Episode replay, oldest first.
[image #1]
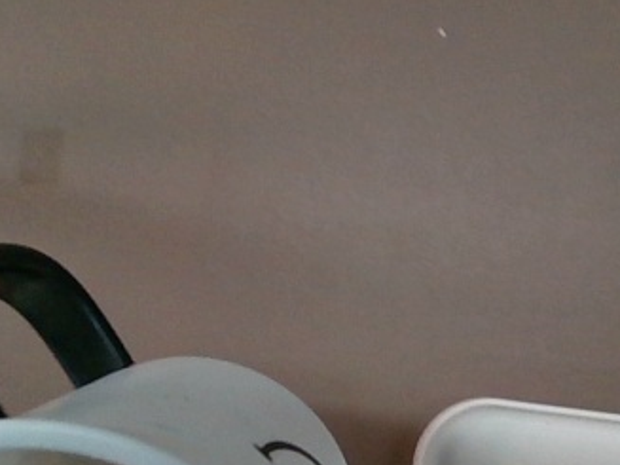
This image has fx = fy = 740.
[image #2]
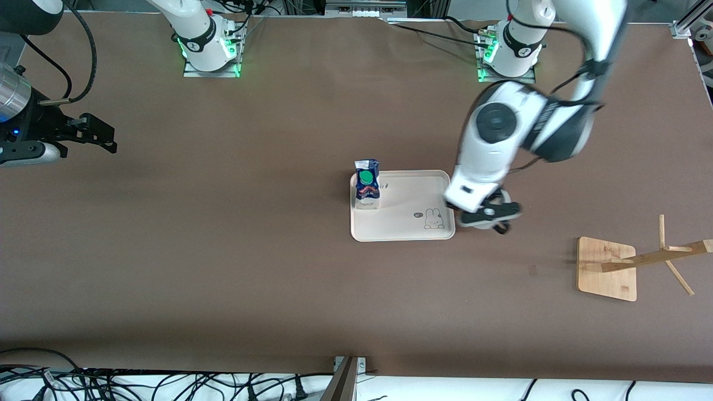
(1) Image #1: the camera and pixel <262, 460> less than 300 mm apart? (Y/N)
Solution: Y
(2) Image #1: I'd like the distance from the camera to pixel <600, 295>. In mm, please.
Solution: 330 mm
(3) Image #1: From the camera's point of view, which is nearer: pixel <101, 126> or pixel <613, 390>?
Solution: pixel <613, 390>
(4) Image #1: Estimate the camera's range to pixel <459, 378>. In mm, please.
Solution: 339 mm
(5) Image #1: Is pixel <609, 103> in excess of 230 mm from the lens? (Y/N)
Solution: Y
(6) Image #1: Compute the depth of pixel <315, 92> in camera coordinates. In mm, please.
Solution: 372 mm
